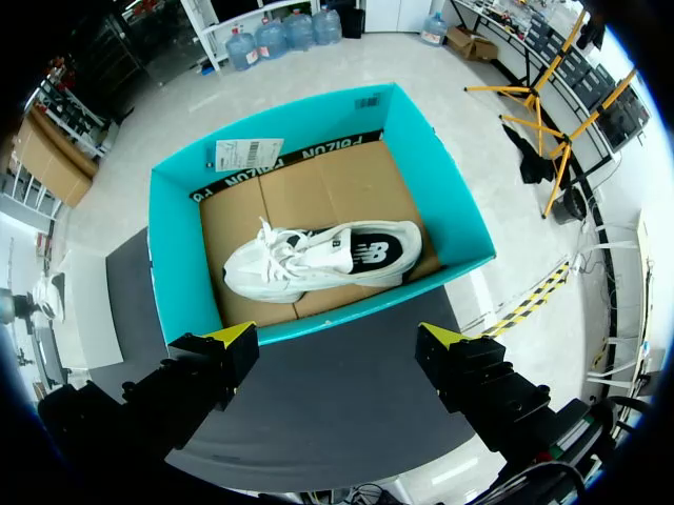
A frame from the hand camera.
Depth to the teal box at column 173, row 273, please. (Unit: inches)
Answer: 9.9 inches
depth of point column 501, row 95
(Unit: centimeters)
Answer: 141.2 centimeters
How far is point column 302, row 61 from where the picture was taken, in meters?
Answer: 1.512 meters
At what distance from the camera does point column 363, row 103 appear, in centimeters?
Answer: 29.1 centimeters
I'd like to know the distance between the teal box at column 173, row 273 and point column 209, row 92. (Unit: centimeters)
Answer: 225.4 centimeters
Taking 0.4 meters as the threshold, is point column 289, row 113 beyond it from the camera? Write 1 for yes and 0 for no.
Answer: 0
